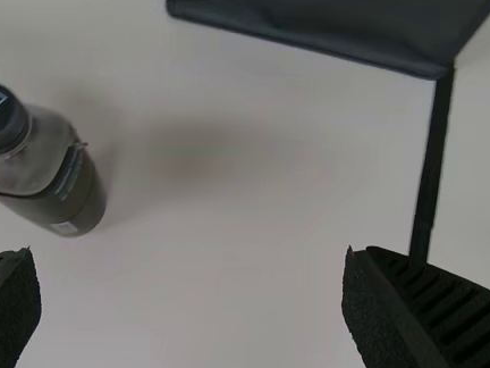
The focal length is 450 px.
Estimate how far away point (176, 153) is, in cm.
42.3
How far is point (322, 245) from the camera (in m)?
0.400
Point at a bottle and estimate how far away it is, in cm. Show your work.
Position in the image: (26, 158)
Edges: (4, 205), (52, 110)
Apparent span = sqrt((52 - 4)^2 + (205 - 110)^2) = 106 px
Real span ≈ 7.1 cm
Depth = focal length * real span / apparent span = 450 * 7.1 / 106 = 30.1 cm
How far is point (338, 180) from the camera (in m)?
0.418
